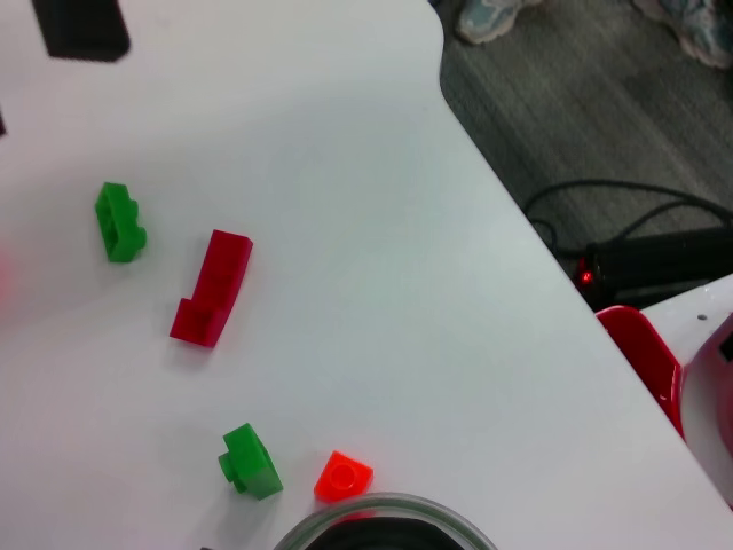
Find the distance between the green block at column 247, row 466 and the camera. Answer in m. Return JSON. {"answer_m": 0.213}
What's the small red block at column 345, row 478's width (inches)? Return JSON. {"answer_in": 0.6}
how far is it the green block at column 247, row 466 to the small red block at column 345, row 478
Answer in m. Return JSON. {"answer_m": 0.036}
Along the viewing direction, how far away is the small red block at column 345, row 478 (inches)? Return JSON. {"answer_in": 9.1}
